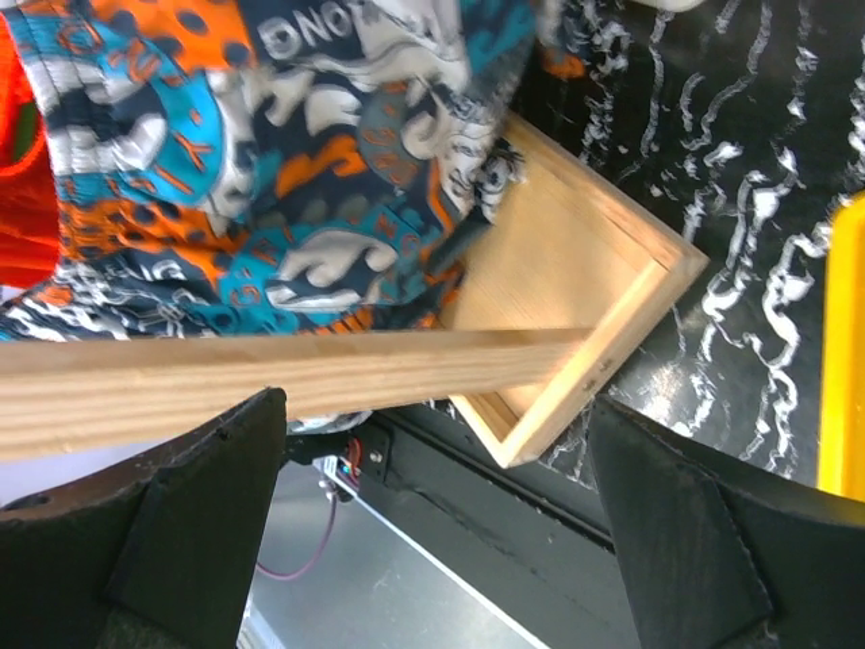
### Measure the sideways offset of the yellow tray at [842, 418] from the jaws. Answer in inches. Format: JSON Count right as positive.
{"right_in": 8.8}

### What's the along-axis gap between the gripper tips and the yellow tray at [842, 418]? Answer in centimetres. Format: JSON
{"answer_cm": 6.5}

